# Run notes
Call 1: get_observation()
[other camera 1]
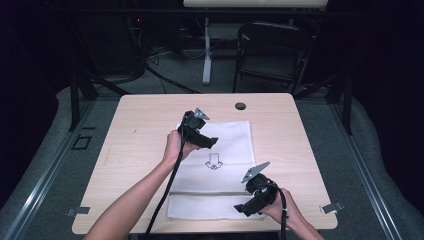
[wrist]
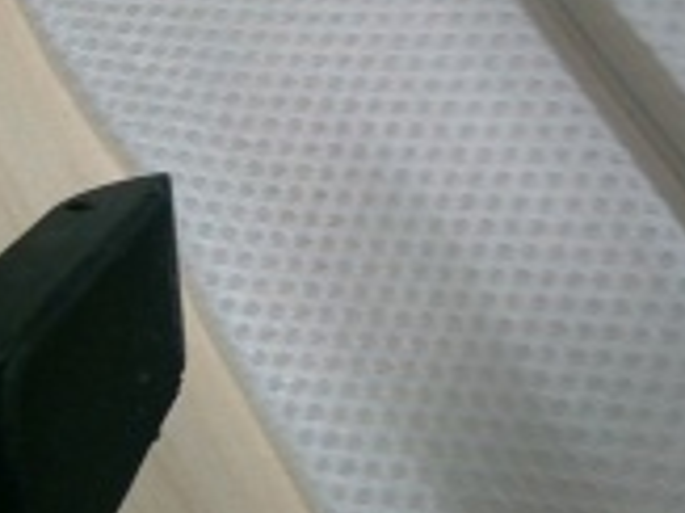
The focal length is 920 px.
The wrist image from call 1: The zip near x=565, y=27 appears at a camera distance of 14.9 centimeters.
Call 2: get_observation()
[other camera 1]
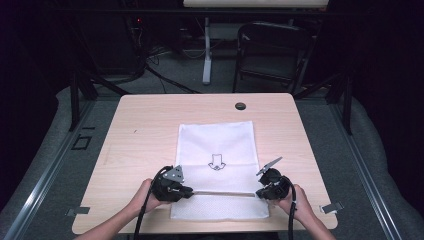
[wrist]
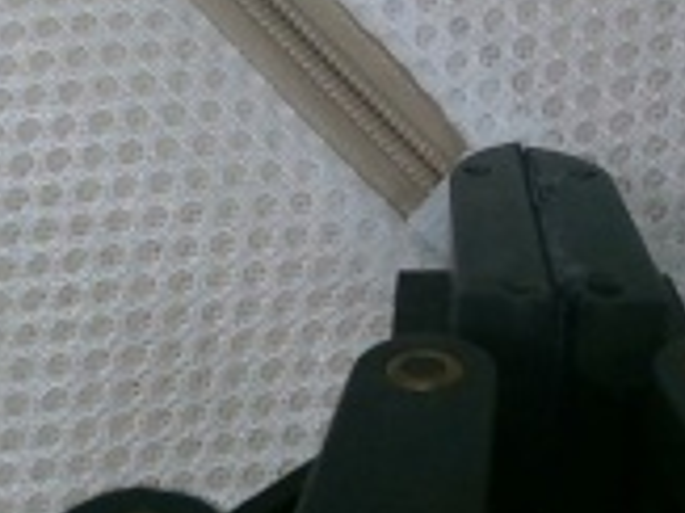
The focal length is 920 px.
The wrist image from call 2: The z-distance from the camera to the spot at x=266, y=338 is 11.9 centimeters.
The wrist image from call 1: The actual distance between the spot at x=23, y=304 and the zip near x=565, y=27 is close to 10.7 centimeters.
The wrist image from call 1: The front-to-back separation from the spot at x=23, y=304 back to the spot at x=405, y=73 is 8.2 centimeters.
